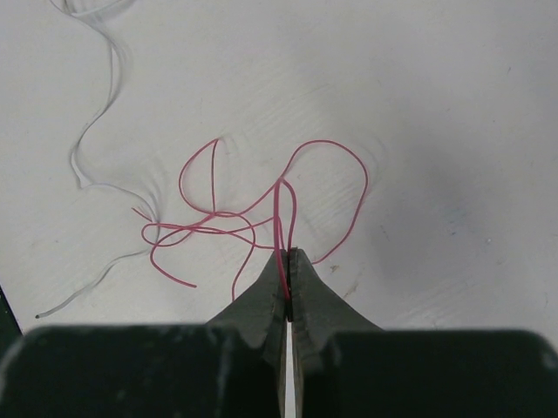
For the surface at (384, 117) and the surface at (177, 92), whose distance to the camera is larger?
the surface at (177, 92)
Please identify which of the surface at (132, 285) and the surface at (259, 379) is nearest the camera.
the surface at (259, 379)
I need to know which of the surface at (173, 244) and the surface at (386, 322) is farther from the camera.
the surface at (173, 244)
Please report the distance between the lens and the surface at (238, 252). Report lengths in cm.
around 24.2cm
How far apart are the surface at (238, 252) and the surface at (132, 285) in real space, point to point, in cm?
around 8.3cm
